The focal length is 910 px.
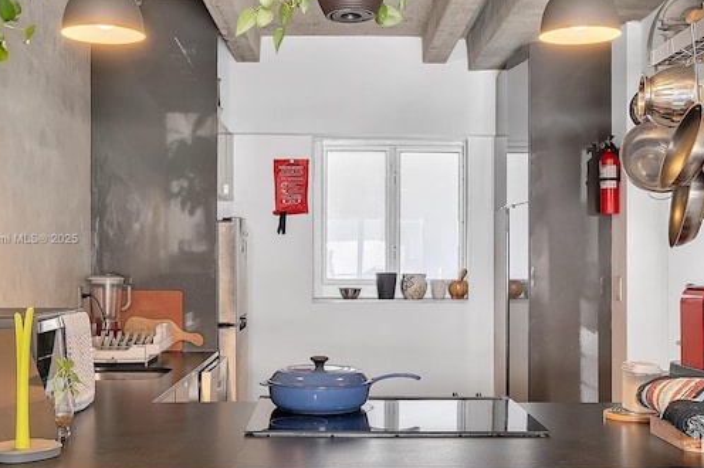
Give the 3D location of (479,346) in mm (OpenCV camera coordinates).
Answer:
(875, 777, 6301)

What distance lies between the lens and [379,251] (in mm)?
6472

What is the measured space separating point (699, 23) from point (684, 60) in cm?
37

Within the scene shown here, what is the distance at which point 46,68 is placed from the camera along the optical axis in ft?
14.5

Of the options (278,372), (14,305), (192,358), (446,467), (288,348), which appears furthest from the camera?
(288,348)

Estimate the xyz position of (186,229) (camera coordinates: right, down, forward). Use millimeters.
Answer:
(-959, -29, 5307)

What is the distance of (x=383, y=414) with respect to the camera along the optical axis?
2.80 metres

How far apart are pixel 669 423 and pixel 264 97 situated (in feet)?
14.1

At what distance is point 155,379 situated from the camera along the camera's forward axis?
13.1 feet

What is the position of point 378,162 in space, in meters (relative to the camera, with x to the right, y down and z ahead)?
(0.19, -0.51, 6.49)

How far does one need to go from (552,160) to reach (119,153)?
2555 millimetres

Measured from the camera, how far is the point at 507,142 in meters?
5.94

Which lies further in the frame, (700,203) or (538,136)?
(538,136)

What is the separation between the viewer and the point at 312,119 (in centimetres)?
624

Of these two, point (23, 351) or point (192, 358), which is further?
point (192, 358)

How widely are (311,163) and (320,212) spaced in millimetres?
343

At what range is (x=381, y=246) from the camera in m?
6.47

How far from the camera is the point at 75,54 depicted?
495 centimetres

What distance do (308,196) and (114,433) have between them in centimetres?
389

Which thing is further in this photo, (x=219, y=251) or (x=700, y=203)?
(x=219, y=251)

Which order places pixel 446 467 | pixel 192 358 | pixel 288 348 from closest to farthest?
pixel 446 467 → pixel 192 358 → pixel 288 348

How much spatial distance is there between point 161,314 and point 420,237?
2033mm

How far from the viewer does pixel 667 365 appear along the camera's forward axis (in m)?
4.87
